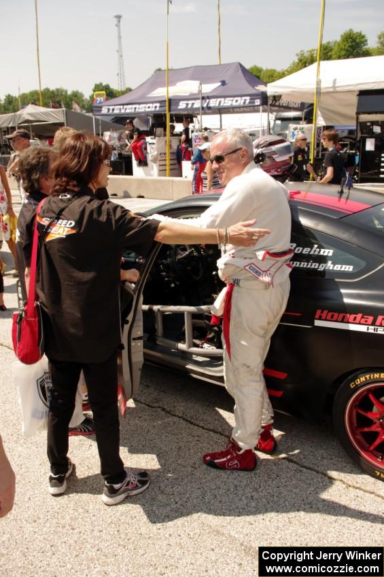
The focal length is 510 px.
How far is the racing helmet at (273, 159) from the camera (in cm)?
341.5
